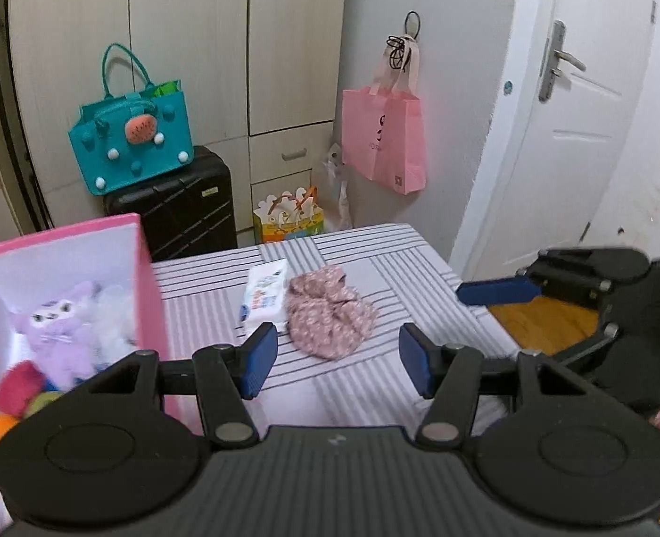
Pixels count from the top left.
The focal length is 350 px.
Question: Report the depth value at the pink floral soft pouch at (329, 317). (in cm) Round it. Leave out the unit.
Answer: 32

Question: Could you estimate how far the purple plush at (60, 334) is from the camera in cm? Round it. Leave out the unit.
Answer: 24

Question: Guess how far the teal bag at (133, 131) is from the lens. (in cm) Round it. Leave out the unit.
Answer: 67

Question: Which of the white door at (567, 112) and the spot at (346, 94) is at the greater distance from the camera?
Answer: spot at (346, 94)

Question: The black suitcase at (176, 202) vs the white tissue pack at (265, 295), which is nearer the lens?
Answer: white tissue pack

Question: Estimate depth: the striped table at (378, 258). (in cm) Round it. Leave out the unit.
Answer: 45

